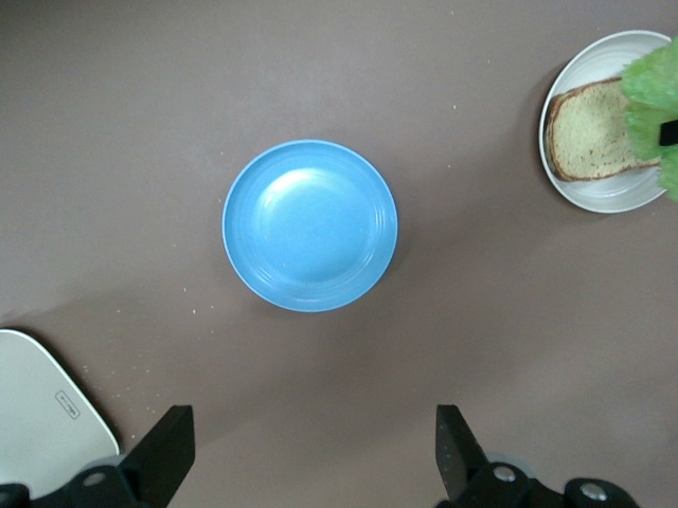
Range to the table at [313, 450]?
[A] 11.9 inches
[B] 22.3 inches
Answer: B
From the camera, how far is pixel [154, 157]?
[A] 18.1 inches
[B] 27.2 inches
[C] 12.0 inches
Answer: A
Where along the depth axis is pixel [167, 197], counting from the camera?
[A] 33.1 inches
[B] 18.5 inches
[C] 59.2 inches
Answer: B
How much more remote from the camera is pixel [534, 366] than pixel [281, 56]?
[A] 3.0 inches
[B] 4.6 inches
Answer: B
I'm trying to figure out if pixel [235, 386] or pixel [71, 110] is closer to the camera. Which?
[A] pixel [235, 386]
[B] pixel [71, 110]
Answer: B
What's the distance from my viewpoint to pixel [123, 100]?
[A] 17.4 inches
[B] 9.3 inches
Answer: A
